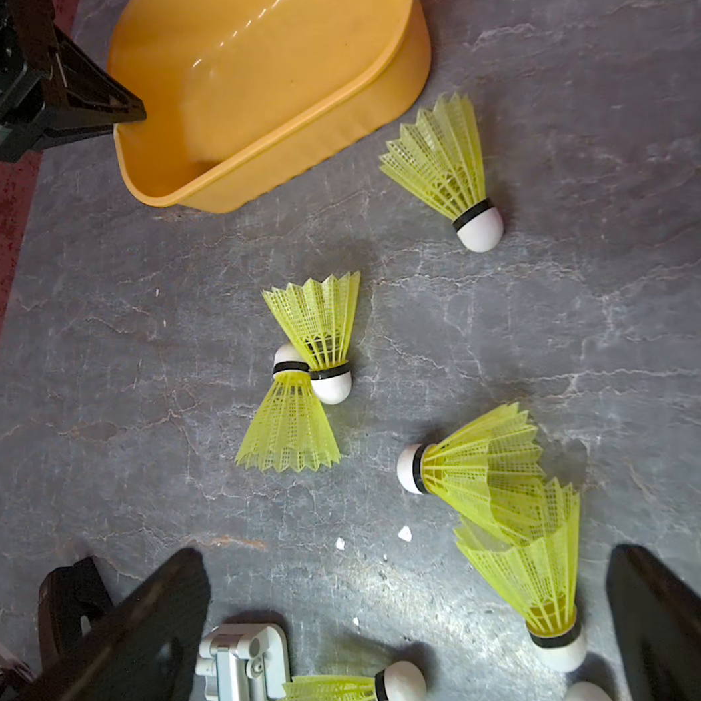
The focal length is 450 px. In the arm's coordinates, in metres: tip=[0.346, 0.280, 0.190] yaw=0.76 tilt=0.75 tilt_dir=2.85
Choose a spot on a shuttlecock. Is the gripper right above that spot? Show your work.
Shuttlecock: at (434, 164)
Spot straight below the gripper: (538, 472)
Gap right in the image ≈ -0.048 m
Gap up in the image ≈ 0.164 m
Image right, in the arm's axes = (cos(yaw), sin(yaw)) = (cos(0.76), sin(0.76)) = (0.725, 0.689)
Image up, in the arm's axes = (-sin(yaw), cos(yaw)) = (-0.689, 0.725)
Move = gap right · image right + gap up · image up = -0.048 · (0.725, 0.689) + 0.164 · (-0.689, 0.725) = (-0.148, 0.086) m
Goal = tip + move = (0.346, 0.280) + (-0.148, 0.086) = (0.198, 0.366) m
Length of the move = √((-0.148)² + 0.086²) = 0.171 m
Lined up (within 0.02 m)? 0.171 ≥ 0.02, so no
